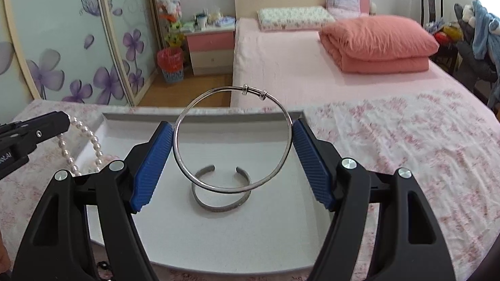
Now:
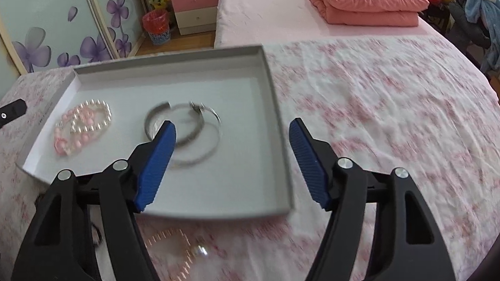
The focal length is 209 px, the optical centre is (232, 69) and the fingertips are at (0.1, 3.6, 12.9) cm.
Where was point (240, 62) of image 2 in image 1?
[280, 126]
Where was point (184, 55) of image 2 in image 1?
[225, 116]
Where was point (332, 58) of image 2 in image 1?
[361, 120]
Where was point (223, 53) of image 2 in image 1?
[265, 117]
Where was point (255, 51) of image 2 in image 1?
[296, 117]
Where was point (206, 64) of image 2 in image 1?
[246, 124]
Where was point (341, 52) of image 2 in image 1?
[368, 113]
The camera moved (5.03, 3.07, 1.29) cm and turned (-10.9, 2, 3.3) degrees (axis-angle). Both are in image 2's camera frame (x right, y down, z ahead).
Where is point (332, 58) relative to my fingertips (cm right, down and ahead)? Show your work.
Same point in image 1: (361, 120)
Lens distortion: too large to triangulate
Estimated depth ≈ 28.8 cm
Right of the camera ≈ 14.9 cm
Down from the camera ≈ -1.6 cm
From the fingertips = (right, down, depth) - fingertips = (14.9, -1.6, 28.8) - (0.1, 3.6, 12.9) = (14.8, -5.2, 15.9) cm
Would closing now pinch that exact spot? no
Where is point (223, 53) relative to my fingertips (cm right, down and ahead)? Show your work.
Same point in image 1: (265, 117)
Lens distortion: small
Corrected for the turn = (265, 117) rotated by (10.9, -2, -3.3) degrees = (258, 75)
Disparity in x = 258 - 223 = 35 px
Pixels from centre = 258 - 232 = 26 px
Depth = (focal length * move right - pixels from centre * move ahead) / disparity = (209 * 5.03 - 26 * 1.29) / 35 = (1051.27 - 33.54) / 35 = 1017.73 / 35 = 29.1 cm
Right of the camera = (x - centre x) * depth / focal length = (223 - 232) * 29.1 / 209 = -1.3 cm
Down from the camera = (y - centre y) * depth / focal length = (53 - 69) * 29.1 / 209 = -2.2 cm
From the fingertips = (right, down, depth) - fingertips = (-1.3, -2.2, 29.1) - (0.1, 3.6, 12.9) = (-1.4, -5.8, 16.2) cm
Would closing now pinch that exact spot? no
